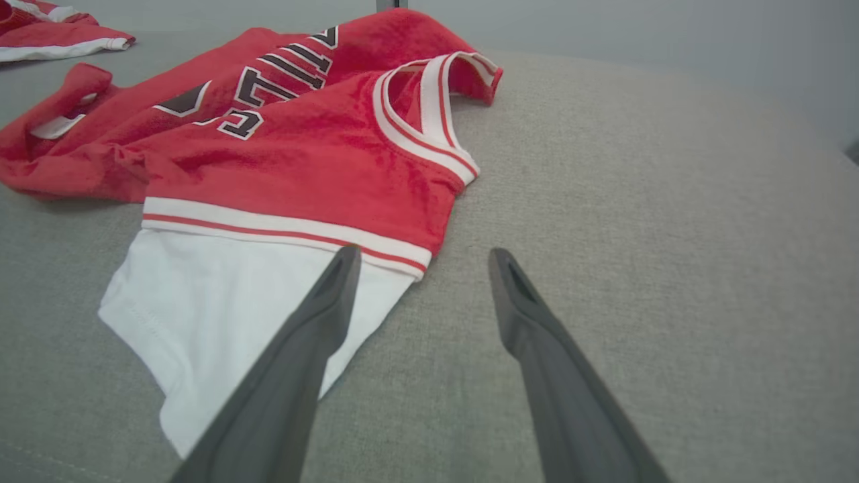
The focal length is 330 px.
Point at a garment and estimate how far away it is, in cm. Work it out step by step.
Location: (290, 158)
Opposite edges: (107, 289), (476, 53)
Span in the image = √((476 − 107)² + (289 − 53)²) = 438 px
Physical span ≈ 28.0 cm
Distance from the camera = focal length × physical span ÷ span in the image = 330 × 28.0 ÷ 438 = 21.1 cm
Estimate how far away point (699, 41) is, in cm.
58.4
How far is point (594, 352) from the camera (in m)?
0.15
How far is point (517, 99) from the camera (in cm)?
29.1
